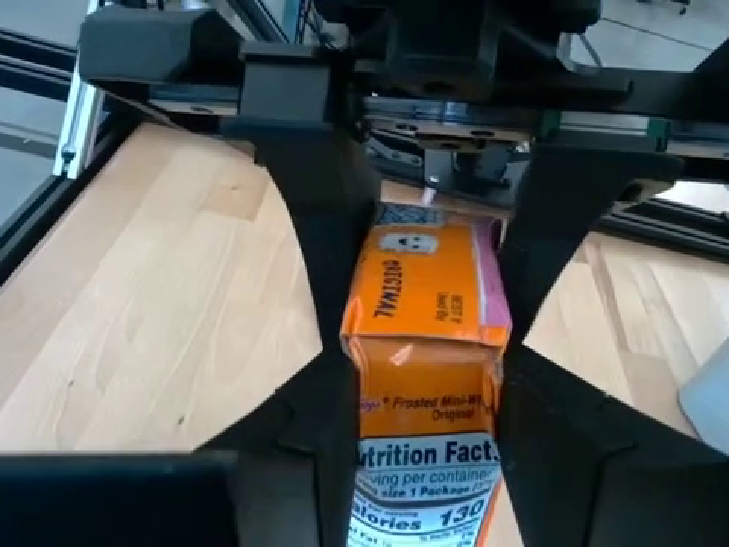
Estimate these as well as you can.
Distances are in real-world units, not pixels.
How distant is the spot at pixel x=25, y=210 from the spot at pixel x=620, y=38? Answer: Around 4332 millimetres
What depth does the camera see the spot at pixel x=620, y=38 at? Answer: Around 3669 millimetres
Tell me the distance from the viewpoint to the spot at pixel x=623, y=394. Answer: Around 389 millimetres
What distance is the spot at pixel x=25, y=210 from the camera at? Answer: Around 389 millimetres
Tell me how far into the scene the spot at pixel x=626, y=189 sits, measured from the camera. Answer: Around 111 millimetres
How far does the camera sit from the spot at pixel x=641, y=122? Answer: Around 107 millimetres
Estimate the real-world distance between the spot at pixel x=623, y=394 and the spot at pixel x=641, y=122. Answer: Around 344 millimetres
